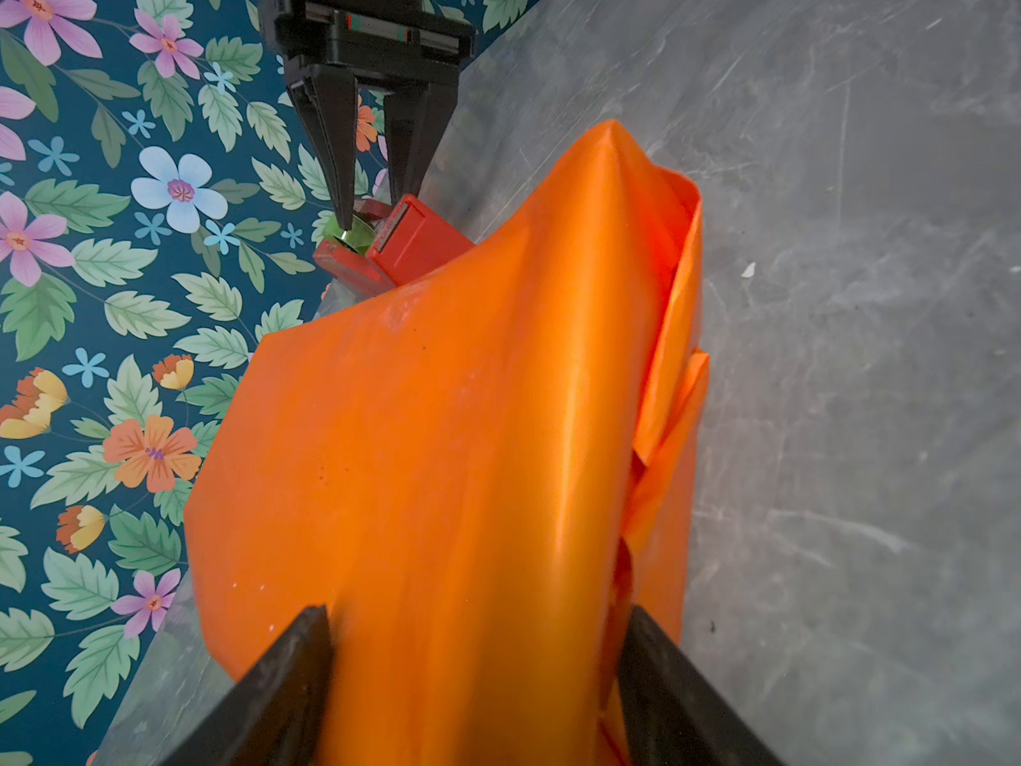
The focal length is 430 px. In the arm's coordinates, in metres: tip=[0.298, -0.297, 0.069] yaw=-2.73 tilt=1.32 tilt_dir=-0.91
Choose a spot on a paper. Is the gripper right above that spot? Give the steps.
Paper: pixel (452, 432)
Going straight down, the gripper lands at: (473, 637)
Error right in the image: about 0.011 m (as if seen from straight overhead; perspective puts the point's pixel left of the landing spot)
Error up in the image: about 0.036 m
Image right, in the arm's axes = (cos(yaw), sin(yaw)) = (cos(-2.73), sin(-2.73)) = (-0.916, -0.400)
Image up, in the arm's axes = (-sin(yaw), cos(yaw)) = (0.400, -0.916)
Move = error right * image right + error up * image up = 0.011 * (-0.916, -0.400) + 0.036 * (0.400, -0.916) = (0.004, -0.037) m
Goal = tip + move = (0.298, -0.297) + (0.004, -0.037) = (0.302, -0.334) m
Distance to move = sqrt(0.004^2 + (-0.037)^2) = 0.037 m
Lined up (within 0.02 m)? 0.037 >= 0.02, so no
